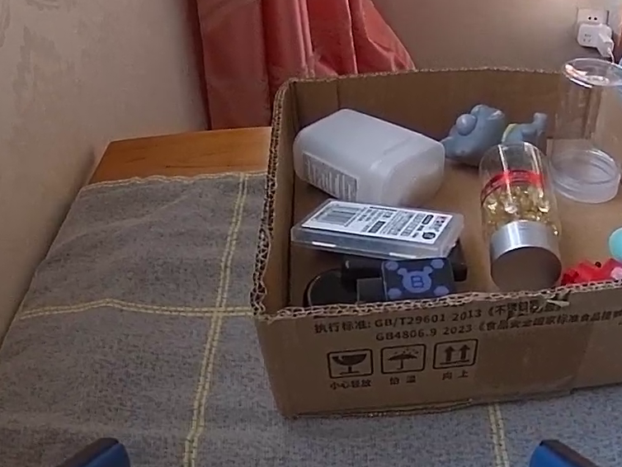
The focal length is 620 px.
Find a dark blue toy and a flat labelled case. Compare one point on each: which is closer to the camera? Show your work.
Dark blue toy: at (412, 282), depth ≈ 29.5 cm
Flat labelled case: at (379, 226), depth ≈ 33.6 cm
Depths: 29.5 < 33.6
Answer: dark blue toy
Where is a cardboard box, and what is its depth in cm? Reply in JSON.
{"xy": [502, 356], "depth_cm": 27.7}
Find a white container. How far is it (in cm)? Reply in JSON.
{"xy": [366, 154], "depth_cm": 37.2}
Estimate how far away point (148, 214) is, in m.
0.433
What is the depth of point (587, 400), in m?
0.302
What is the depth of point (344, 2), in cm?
101.8
